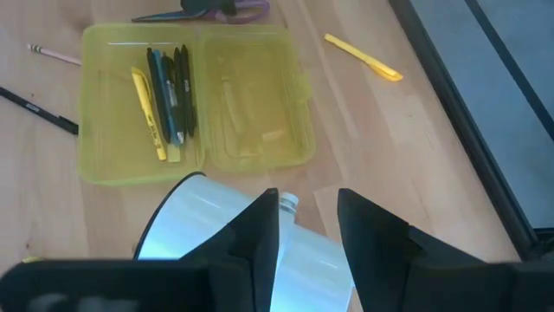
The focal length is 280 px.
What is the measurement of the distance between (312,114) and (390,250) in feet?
1.170

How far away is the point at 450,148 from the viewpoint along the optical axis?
418 millimetres

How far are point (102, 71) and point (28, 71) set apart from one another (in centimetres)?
9.8

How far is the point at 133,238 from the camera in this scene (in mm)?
341

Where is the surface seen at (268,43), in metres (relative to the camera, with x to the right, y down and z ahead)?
(-0.013, -0.174, 0.439)

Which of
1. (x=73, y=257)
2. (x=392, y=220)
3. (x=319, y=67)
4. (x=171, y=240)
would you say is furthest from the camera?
(x=319, y=67)

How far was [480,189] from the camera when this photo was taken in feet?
1.324

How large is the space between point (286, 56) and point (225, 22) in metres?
0.113

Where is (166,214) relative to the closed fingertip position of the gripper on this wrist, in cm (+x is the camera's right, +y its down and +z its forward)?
(-9.3, 2.6, 9.9)

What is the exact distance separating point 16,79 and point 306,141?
41.1cm

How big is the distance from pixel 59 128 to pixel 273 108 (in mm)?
290

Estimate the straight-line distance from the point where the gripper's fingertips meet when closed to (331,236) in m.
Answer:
0.277

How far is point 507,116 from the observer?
150.2 cm

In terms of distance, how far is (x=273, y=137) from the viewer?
396mm

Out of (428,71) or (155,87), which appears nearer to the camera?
(155,87)

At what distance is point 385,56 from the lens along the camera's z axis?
453mm

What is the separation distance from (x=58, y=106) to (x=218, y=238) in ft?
1.416

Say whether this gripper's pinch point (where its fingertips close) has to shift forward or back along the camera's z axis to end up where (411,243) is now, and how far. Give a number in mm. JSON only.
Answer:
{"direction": "back", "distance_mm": 45}

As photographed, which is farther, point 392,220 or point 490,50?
point 490,50

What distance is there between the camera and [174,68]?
40.8 cm

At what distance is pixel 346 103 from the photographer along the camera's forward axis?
0.423 metres

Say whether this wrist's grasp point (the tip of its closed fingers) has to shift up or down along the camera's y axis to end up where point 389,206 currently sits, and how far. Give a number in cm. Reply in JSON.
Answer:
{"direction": "down", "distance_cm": 5.2}

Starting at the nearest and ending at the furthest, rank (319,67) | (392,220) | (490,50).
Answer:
(392,220), (319,67), (490,50)

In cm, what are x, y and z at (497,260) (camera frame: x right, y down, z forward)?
(29.8, 14.3, 37.7)

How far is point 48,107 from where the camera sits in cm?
37.7

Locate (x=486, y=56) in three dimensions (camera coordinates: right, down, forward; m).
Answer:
(1.207, -0.567, 1.606)
